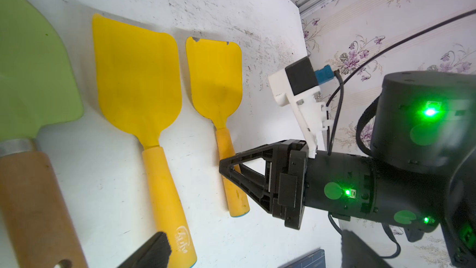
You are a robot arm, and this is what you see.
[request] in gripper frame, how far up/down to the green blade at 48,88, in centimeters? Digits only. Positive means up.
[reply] 5.9
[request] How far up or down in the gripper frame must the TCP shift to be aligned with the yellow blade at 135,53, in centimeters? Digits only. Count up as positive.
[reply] 7.7
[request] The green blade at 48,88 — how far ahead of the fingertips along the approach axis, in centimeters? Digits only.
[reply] 6.3
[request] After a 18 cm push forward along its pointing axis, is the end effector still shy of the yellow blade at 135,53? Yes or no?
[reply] No
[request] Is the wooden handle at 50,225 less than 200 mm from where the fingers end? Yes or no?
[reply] Yes
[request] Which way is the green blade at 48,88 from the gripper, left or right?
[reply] left
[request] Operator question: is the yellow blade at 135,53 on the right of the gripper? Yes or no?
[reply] No
